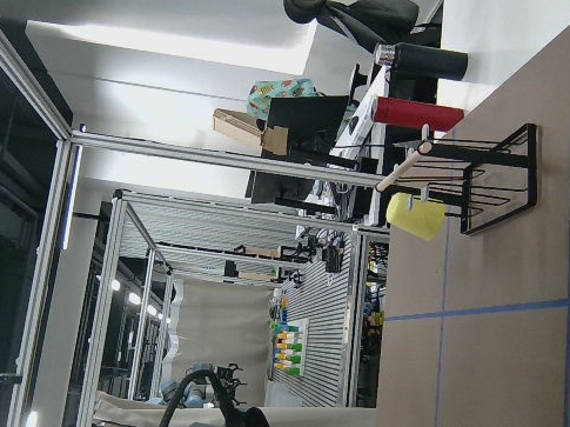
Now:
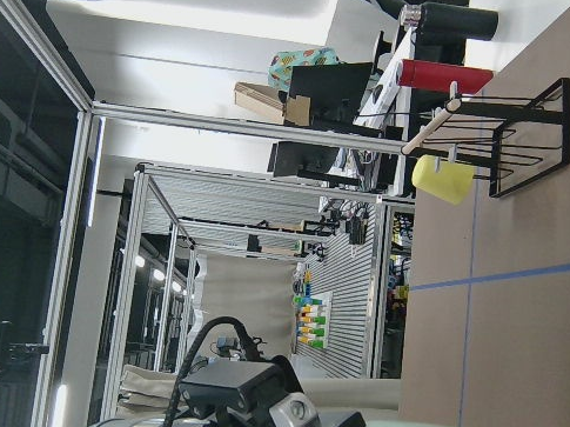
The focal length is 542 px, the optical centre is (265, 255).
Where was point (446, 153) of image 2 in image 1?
[418, 191]
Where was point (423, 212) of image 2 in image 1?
[397, 246]
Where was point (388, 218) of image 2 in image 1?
[363, 247]
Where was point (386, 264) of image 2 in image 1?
[361, 292]
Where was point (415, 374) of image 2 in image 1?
[389, 407]
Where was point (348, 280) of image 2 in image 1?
[325, 307]
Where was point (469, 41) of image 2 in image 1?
[441, 80]
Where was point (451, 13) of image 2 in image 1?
[424, 54]
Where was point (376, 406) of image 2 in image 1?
out of view
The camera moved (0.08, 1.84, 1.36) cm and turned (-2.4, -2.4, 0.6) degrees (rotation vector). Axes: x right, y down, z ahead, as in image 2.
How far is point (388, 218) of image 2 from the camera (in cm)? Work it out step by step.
In image 1: (363, 247)
Lens distortion: small
With the camera's turn undone = (363, 247) rotated by (2.4, 2.4, -0.6) degrees = (387, 223)
Shift in y = 223 − 218 = 5 px, too small to triangulate
Depth by eye ≈ 210.0 cm
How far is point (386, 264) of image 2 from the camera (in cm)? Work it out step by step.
In image 1: (361, 292)
Lens distortion: small
With the camera's turn undone = (361, 292) rotated by (2.4, 2.4, -0.6) degrees = (385, 268)
Shift in y = 268 − 264 = 4 px, too small to triangulate
Depth by eye ≈ 209.1 cm
